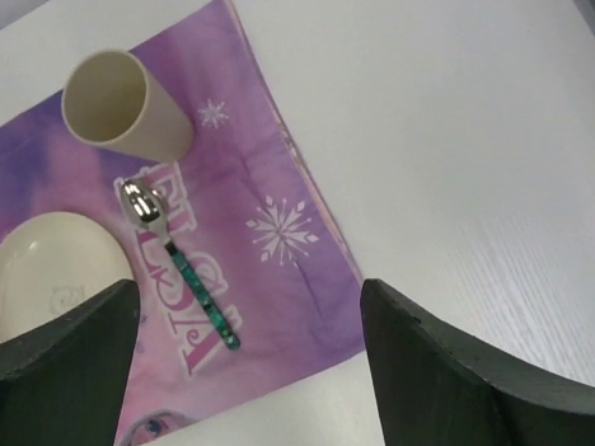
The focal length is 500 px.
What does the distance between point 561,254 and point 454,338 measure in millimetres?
397

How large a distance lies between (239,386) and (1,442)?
0.439 m

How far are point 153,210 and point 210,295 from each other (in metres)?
0.110

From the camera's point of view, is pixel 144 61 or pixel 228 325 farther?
pixel 144 61

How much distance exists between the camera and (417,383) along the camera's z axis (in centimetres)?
10.2

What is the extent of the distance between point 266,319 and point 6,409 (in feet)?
1.395

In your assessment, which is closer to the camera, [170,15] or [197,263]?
[197,263]

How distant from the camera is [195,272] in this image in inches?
20.04

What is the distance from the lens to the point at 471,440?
0.255 feet

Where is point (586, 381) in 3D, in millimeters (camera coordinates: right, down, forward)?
(240, 132, 430)

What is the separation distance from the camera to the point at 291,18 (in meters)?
0.527

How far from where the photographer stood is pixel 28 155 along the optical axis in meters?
0.576

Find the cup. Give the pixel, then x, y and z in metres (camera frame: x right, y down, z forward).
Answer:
(115, 102), at (-0.178, -0.118, 0.473)

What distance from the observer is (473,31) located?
485mm

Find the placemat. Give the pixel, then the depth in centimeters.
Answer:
(275, 202), 50.1 centimeters

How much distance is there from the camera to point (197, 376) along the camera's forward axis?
495 millimetres

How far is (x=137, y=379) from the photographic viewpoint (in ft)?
1.668

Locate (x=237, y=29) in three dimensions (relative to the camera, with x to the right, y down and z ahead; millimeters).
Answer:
(-66, -210, 536)

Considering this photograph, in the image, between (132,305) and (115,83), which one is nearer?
(132,305)
